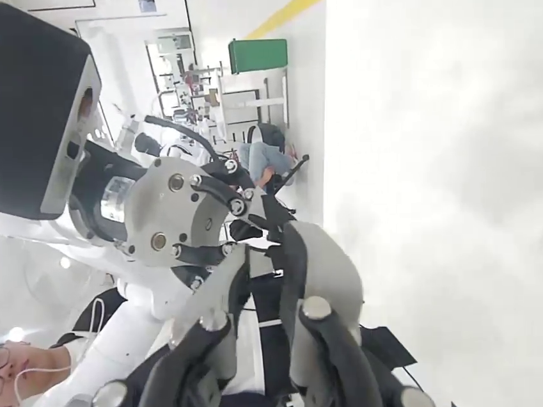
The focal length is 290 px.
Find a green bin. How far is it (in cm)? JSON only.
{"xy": [247, 54], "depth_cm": 237.3}
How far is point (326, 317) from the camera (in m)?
0.09
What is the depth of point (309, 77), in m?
2.21
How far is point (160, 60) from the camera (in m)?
6.37
